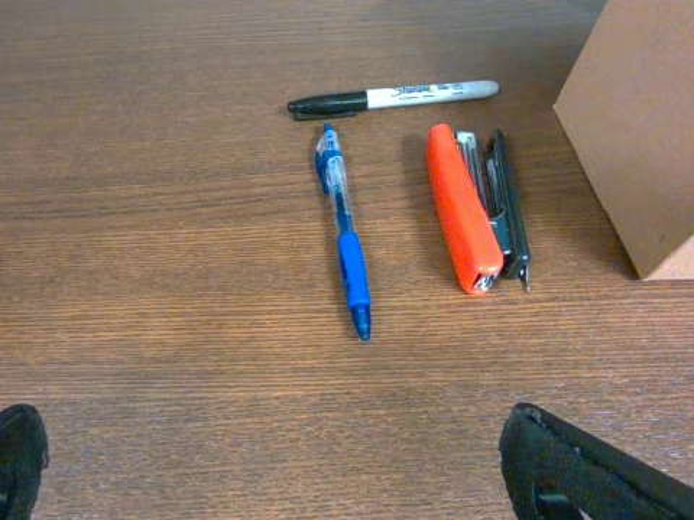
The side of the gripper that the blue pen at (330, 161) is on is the right.
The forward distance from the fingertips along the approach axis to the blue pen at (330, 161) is 20 centimeters.
